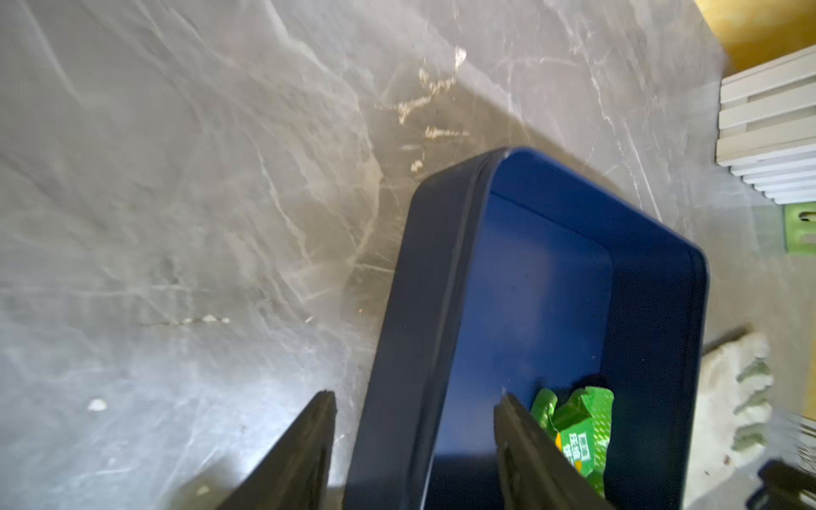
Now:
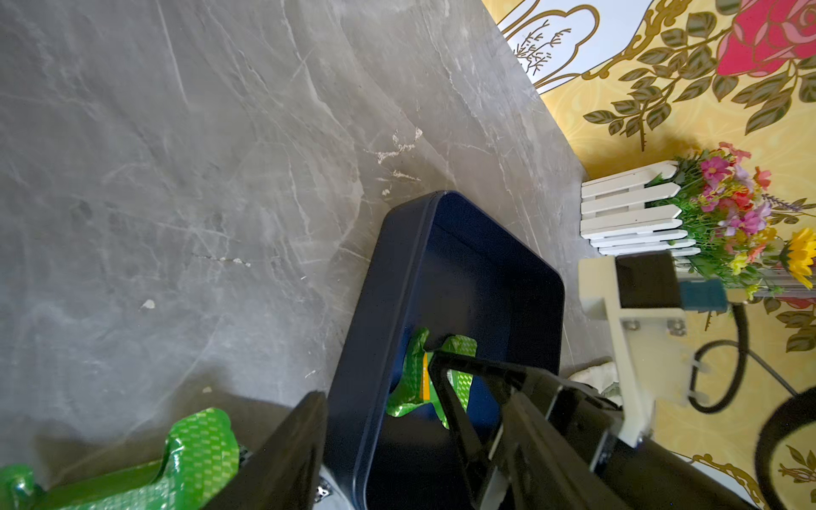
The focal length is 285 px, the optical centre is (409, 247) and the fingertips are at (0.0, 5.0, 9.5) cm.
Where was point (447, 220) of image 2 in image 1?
[510, 187]
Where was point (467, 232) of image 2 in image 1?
[542, 198]
